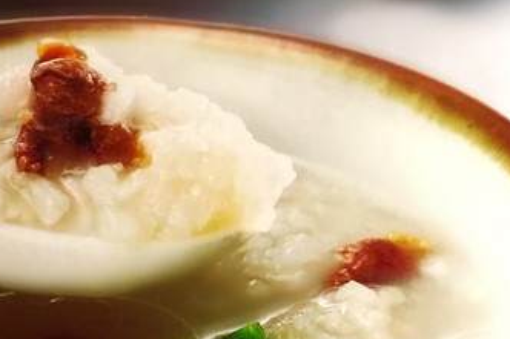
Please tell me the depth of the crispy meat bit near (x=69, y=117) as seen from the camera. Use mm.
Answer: 295
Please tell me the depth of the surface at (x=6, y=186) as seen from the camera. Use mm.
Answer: 297
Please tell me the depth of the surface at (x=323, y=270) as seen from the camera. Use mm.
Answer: 311
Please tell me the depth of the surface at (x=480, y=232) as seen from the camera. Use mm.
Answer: 313
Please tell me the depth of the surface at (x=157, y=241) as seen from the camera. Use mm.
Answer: 295
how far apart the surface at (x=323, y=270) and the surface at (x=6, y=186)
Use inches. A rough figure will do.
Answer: 2
